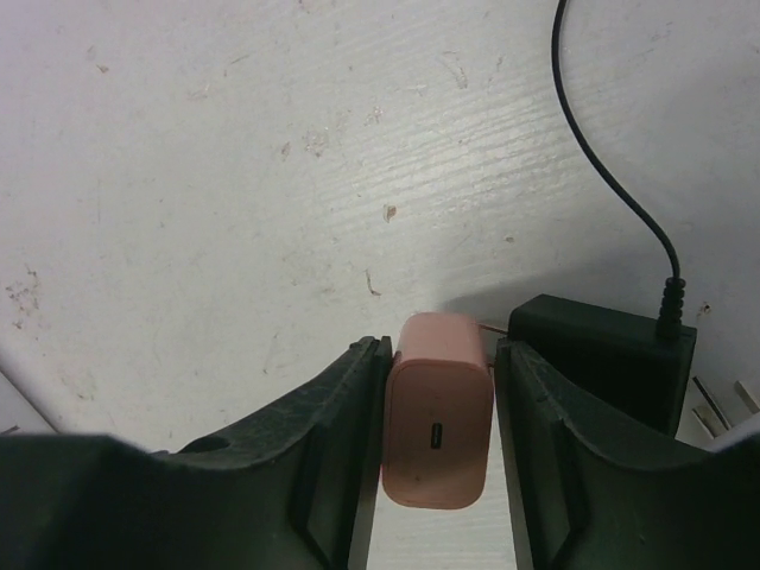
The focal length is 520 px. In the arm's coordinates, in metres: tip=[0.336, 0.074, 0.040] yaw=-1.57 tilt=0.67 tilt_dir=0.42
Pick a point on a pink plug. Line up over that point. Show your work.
Pink plug: at (437, 410)
Spot straight below the gripper: (442, 347)
Gap right in the picture ≈ 0.006 m
Gap up in the picture ≈ -0.007 m
Picture right, in the arm's axes = (cos(yaw), sin(yaw)) = (cos(-1.57), sin(-1.57)) = (0.001, -1.000)
Picture up, in the arm's axes = (-sin(yaw), cos(yaw)) = (1.000, 0.001)
Move = gap right * picture right + gap up * picture up = 0.006 * (0.001, -1.000) + (-0.007) * (1.000, 0.001) = (-0.007, -0.006) m
Target = tip + move = (0.336, 0.074) + (-0.007, -0.006) = (0.329, 0.068) m
Distance to move = sqrt((-0.007)^2 + (-0.006)^2) = 0.009 m
Lined up before the move (within 0.02 m)? 0.009 < 0.02, so yes
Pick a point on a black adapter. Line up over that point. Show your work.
Black adapter: at (601, 350)
Spot straight below the gripper: (442, 347)
Gap right in the picture ≈ 0.044 m
Gap up in the picture ≈ 0.002 m
Picture right, in the arm's axes = (cos(yaw), sin(yaw)) = (cos(-1.57), sin(-1.57)) = (0.001, -1.000)
Picture up, in the arm's axes = (-sin(yaw), cos(yaw)) = (1.000, 0.001)
Move = gap right * picture right + gap up * picture up = 0.044 * (0.001, -1.000) + 0.002 * (1.000, 0.001) = (0.002, -0.044) m
Target = tip + move = (0.336, 0.074) + (0.002, -0.044) = (0.338, 0.030) m
Distance to move = sqrt(0.002^2 + (-0.044)^2) = 0.044 m
Lined up before the move (within 0.02 m)? 0.044 >= 0.02, so no
